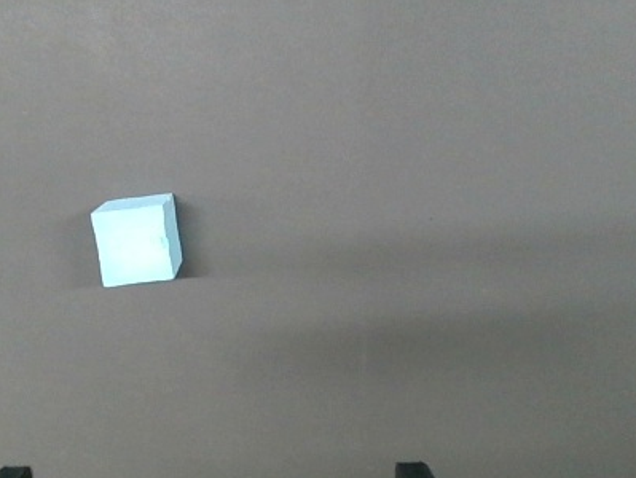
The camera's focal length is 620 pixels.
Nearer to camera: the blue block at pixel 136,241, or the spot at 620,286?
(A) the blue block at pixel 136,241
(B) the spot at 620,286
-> A
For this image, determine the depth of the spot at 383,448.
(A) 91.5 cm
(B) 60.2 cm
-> B
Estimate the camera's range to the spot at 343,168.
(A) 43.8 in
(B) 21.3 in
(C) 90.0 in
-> B
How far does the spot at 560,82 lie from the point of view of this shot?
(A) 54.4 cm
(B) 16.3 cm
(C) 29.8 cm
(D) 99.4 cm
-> A
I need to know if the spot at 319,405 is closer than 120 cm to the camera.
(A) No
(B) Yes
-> B
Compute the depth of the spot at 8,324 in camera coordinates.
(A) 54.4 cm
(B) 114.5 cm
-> A
